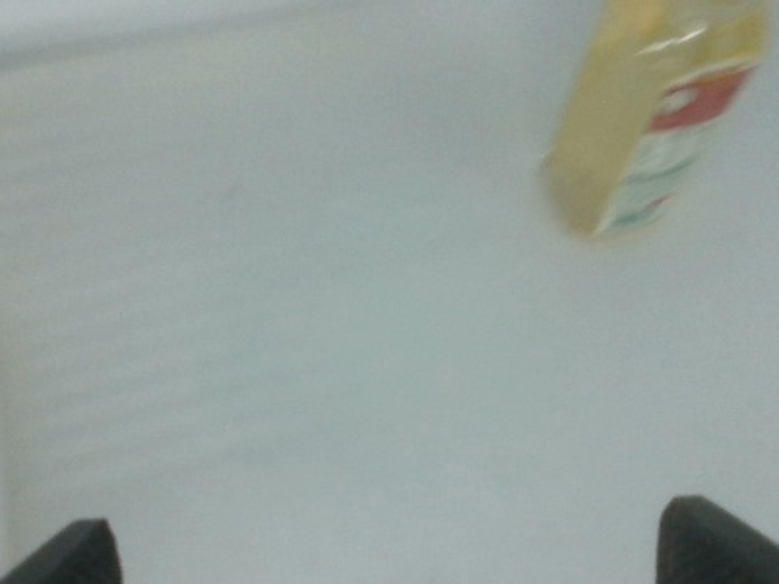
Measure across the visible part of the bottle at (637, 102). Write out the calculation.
True span ≈ 6.2 cm
Edge pixels: (579, 79), (709, 130)
Span in the image = √((709 − 579)² + (130 − 79)²) = 140 px
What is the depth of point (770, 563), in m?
0.10
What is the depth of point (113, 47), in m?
0.52
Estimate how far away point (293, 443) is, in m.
0.42
